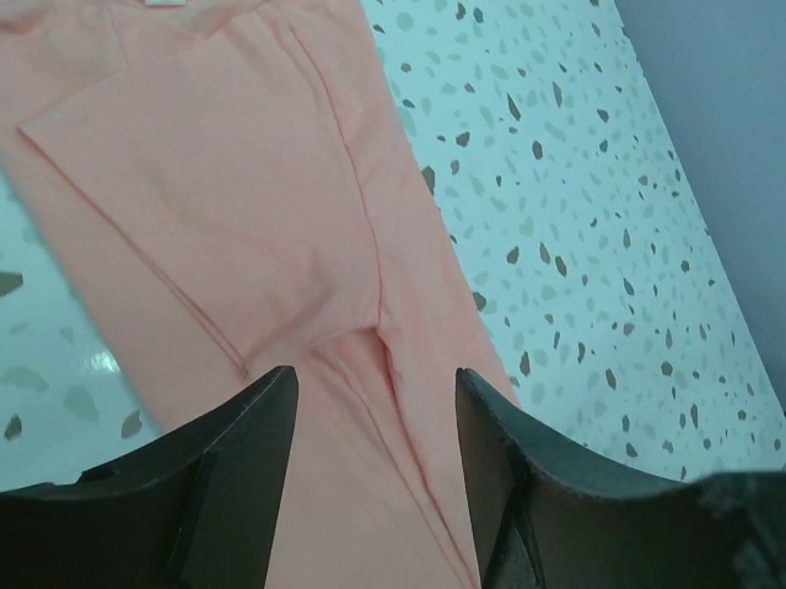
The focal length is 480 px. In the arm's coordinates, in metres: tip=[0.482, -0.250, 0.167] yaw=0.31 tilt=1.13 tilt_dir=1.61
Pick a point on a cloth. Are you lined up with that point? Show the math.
Cloth: pixel (205, 156)
Going straight down, the gripper lands at: (252, 390)
Offset right in the image ≈ -0.038 m
Offset up in the image ≈ 0.137 m
Image right, in the arm's axes = (cos(yaw), sin(yaw)) = (cos(0.31), sin(0.31)) = (0.952, 0.305)
Image up, in the arm's axes = (-sin(yaw), cos(yaw)) = (-0.305, 0.952)
Move = offset right · image right + offset up · image up = -0.038 · (0.952, 0.305) + 0.137 · (-0.305, 0.952) = (-0.078, 0.119) m
Goal = tip + move = (0.482, -0.250) + (-0.078, 0.119) = (0.404, -0.131) m
Distance to move = √((-0.078)² + 0.119²) = 0.142 m
Lined up (within 0.02 m)? 0.142 ≥ 0.02, so no
